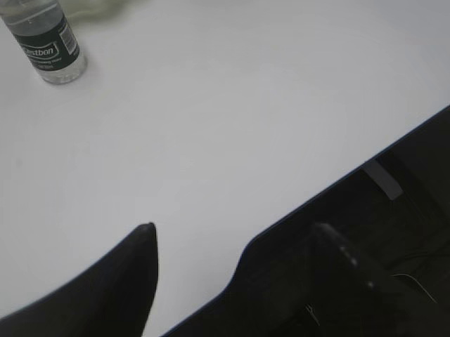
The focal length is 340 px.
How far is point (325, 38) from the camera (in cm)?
47.9
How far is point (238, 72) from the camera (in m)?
0.446
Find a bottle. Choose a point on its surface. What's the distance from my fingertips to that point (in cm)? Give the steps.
Where the fingertips would meet: at (231, 246), depth ≈ 12.0 cm
Bottle: at (36, 22), depth ≈ 36.1 cm
Ahead = object depth − fingertip depth = 36.1 − 12.0 = 24.1 cm
Right of the fingertips ≈ -19.7 cm
Down from the fingertips ≈ -16.9 cm
Straight-line distance = √(ahead² + right² + down²) = √(24.1² + (-19.7)² + (-16.9)²) = 35.4 cm
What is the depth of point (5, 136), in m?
0.393
